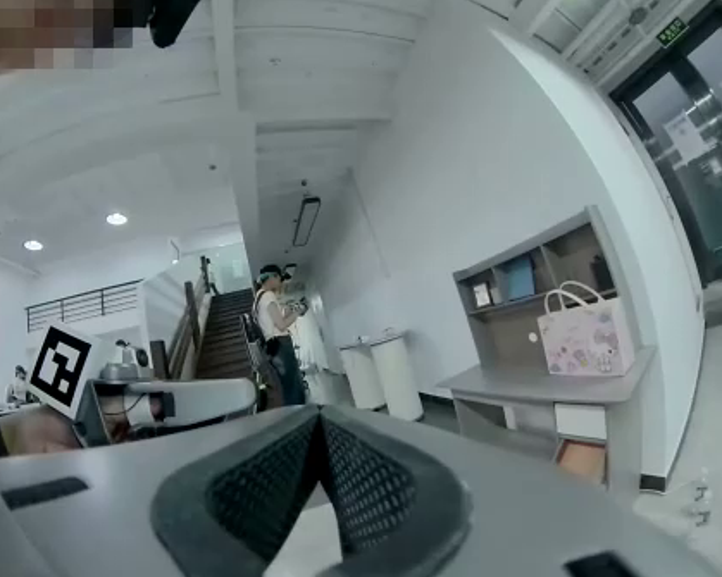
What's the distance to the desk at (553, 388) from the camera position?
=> roughly 2.9 feet
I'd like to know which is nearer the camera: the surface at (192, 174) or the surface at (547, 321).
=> the surface at (547, 321)
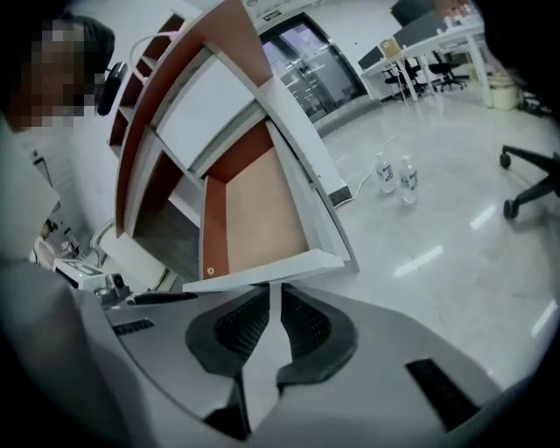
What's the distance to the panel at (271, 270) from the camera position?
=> roughly 0.4 feet
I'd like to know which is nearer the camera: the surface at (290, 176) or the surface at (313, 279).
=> the surface at (290, 176)
